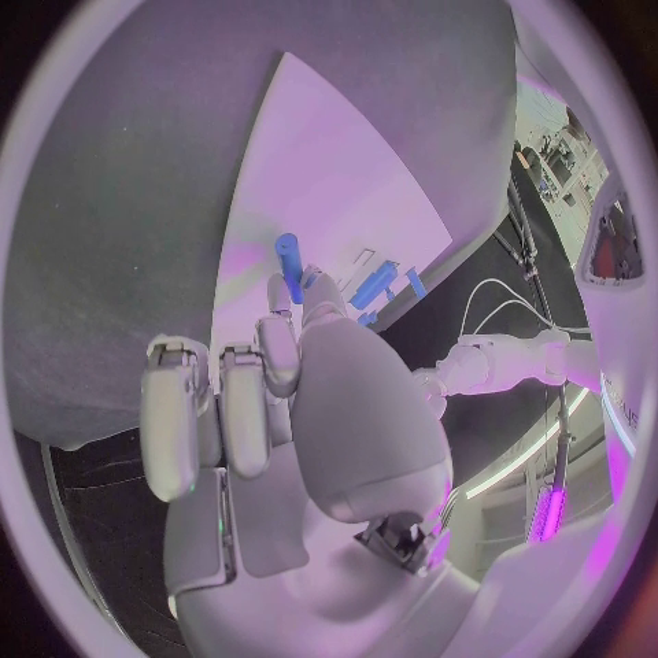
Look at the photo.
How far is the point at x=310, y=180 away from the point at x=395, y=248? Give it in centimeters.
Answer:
15.3 cm or so.
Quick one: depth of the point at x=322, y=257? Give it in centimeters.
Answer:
15.8 cm or so.
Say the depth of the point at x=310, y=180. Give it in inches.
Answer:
3.6 in.
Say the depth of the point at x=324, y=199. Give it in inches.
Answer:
Around 4.3 in.
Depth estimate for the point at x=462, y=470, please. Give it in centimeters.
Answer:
84.4 cm or so.
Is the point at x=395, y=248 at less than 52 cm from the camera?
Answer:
yes
